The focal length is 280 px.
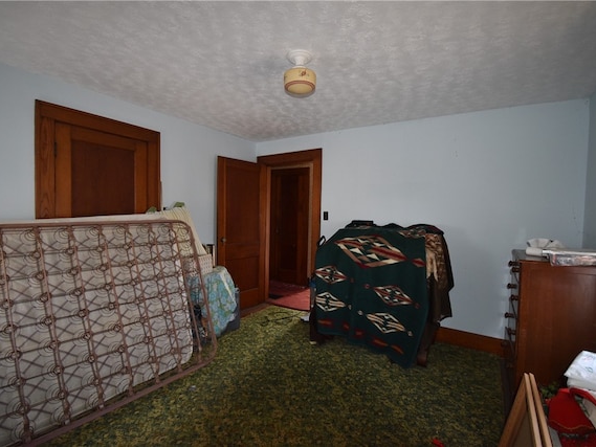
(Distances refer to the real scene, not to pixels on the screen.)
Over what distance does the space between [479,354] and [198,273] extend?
2707 millimetres

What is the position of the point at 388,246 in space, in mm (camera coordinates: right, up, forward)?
(760, -194, 2317)

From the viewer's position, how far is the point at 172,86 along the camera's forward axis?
2245mm

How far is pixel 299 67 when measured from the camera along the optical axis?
68.4 inches

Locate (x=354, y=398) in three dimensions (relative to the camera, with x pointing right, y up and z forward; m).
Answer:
(0.40, -1.24, 1.94)

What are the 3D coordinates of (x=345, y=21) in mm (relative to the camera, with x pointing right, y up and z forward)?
(243, 1038, 1416)

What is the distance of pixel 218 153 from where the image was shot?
3528 millimetres

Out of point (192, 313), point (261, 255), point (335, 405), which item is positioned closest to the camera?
point (335, 405)

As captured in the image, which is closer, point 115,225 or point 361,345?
point 115,225

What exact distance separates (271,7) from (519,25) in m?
1.27

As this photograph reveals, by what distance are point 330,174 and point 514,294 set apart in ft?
7.28

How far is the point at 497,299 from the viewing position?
8.57 feet

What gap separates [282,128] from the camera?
11.0ft

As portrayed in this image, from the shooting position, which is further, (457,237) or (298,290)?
(298,290)

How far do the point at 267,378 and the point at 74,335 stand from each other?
4.38 ft

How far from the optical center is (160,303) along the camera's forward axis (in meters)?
2.15

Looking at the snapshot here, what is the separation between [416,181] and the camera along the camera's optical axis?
9.69 feet

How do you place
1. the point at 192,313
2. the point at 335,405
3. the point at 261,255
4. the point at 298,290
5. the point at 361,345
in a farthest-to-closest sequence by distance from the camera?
the point at 298,290
the point at 261,255
the point at 361,345
the point at 192,313
the point at 335,405

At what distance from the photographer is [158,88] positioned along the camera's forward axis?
2.29m

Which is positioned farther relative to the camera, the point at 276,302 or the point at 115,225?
the point at 276,302

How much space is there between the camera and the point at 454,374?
225 centimetres

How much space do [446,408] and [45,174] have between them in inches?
133

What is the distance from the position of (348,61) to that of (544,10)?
38.6 inches
